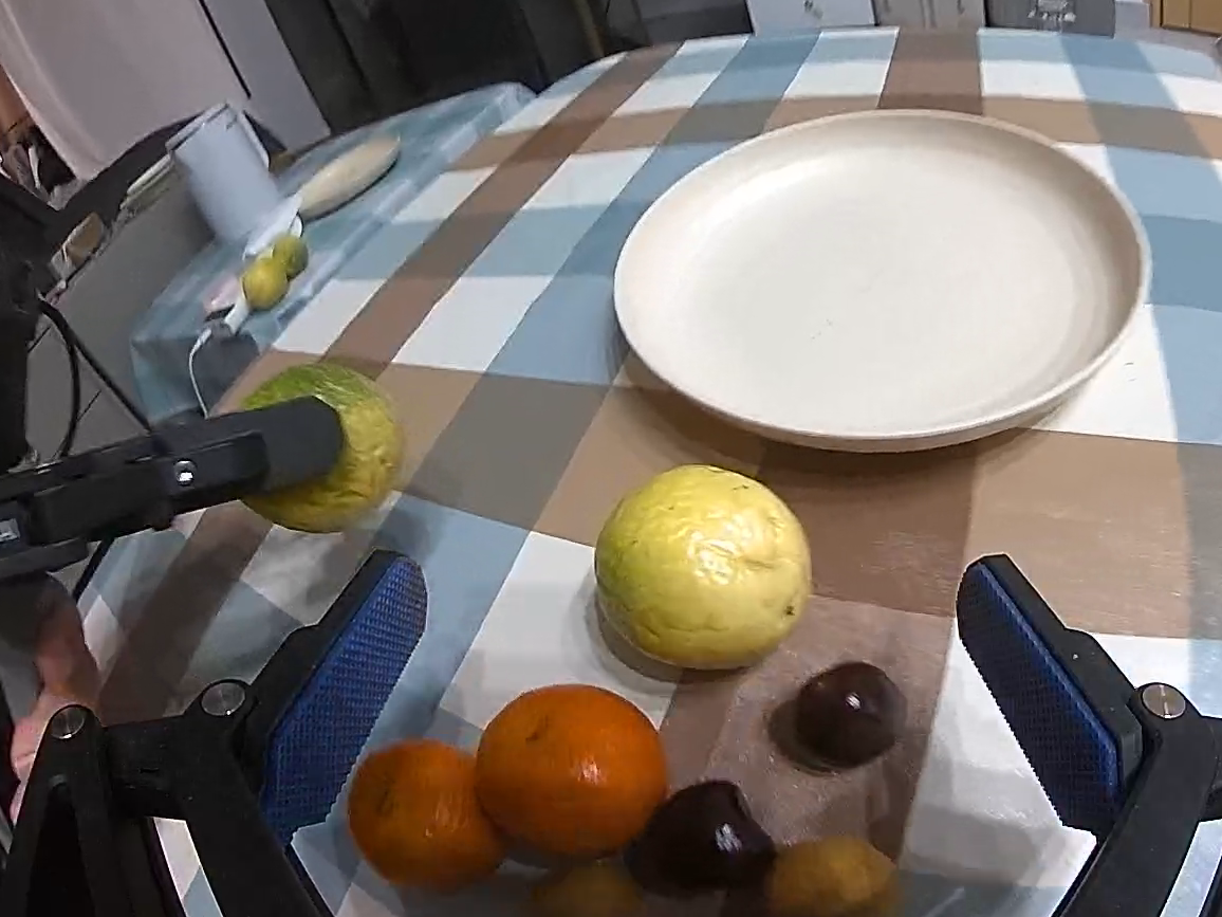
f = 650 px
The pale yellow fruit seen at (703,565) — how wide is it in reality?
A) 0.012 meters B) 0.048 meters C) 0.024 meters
B
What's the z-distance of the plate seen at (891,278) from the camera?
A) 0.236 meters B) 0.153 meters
A
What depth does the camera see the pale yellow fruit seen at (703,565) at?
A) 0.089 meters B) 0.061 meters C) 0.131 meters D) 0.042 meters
C
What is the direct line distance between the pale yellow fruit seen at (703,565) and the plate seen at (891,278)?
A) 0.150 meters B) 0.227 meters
A
